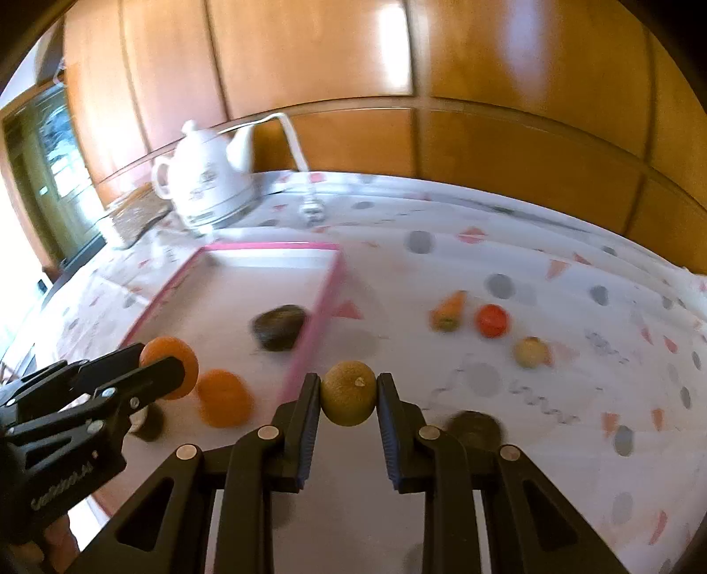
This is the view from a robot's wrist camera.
The depth of the yellow-green round fruit at pixel x=347, y=393 is 109 mm.
The distance from the camera to the small tan fruit at pixel x=529, y=351 is 178 mm.
Of the tomato at pixel x=491, y=321 and the dark fruit at pixel x=475, y=427, the one in front from the camera's view is the dark fruit.
Relative to the camera, the carrot at pixel x=449, y=311 sits at a depth of 216 mm.
In the comparison between pixel x=351, y=310 and the dark avocado at pixel x=279, y=325, the closer to the camera is the dark avocado at pixel x=279, y=325.
